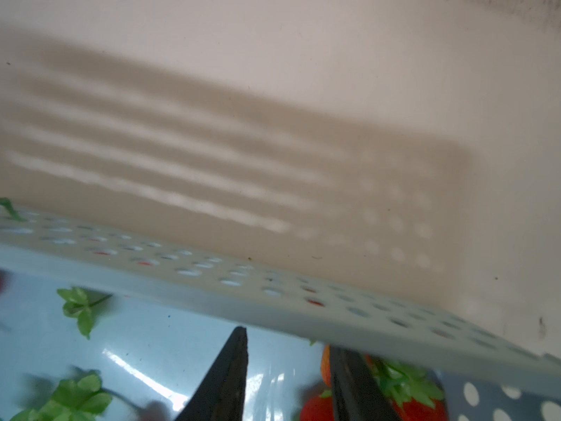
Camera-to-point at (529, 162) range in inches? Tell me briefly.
About 5.8 inches from the camera.

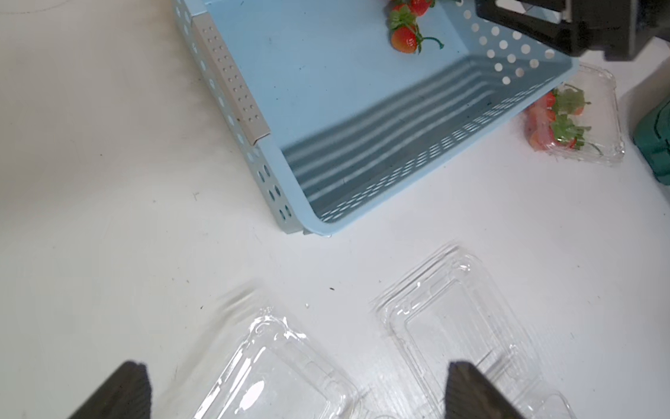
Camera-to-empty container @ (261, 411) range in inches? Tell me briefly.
About 10.9 inches from the camera.

